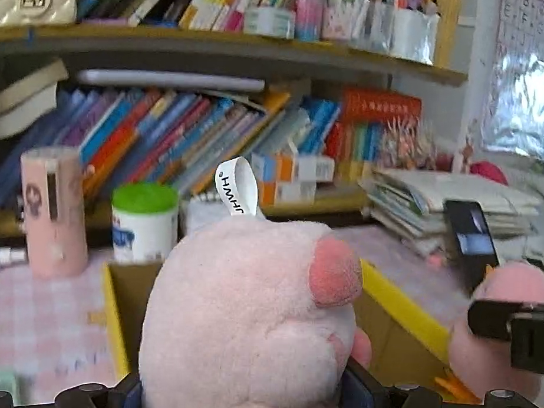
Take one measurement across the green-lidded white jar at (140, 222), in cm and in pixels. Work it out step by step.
Actual span ~ 8.8 cm
Opposite edges: (112, 222), (177, 222)
Apparent span = 177 - 112 = 65 px
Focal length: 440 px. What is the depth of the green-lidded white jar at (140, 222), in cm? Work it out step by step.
Depth = focal length * actual span / apparent span = 440 * 8.8 / 65 = 59.6 cm
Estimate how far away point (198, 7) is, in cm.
62.3
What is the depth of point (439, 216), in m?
0.66
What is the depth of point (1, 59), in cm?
57.6
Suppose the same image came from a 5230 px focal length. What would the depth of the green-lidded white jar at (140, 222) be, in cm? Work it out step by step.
Depth = focal length * actual span / apparent span = 5230 * 8.8 / 65 = 708.1 cm
